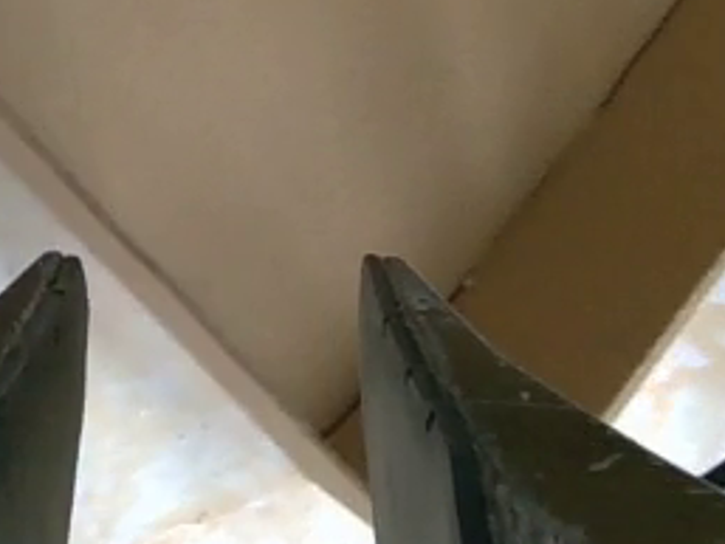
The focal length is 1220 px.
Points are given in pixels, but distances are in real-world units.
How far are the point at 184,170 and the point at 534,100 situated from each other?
98mm

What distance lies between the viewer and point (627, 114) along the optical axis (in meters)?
0.312

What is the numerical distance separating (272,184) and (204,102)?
25 mm

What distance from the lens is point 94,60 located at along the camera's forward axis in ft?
0.792

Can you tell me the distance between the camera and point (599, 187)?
0.299m

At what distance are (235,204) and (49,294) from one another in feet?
0.464

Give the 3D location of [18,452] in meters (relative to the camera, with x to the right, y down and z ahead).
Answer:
(-0.027, 0.014, 0.095)

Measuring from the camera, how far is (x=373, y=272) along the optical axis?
0.479 ft

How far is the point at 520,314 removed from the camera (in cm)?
28.5

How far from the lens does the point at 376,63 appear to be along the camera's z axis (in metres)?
0.281

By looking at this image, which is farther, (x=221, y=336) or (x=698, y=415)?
(x=698, y=415)

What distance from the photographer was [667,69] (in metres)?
0.314

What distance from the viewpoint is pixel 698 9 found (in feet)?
1.061

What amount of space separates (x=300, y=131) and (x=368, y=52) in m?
0.025

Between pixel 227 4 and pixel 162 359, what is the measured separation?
0.078 metres

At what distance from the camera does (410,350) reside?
113 millimetres

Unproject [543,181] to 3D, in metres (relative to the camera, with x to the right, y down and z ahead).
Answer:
(0.045, -0.023, 0.314)

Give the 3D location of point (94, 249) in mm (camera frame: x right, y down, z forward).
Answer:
(-56, -5, 250)

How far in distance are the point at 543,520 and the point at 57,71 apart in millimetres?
186
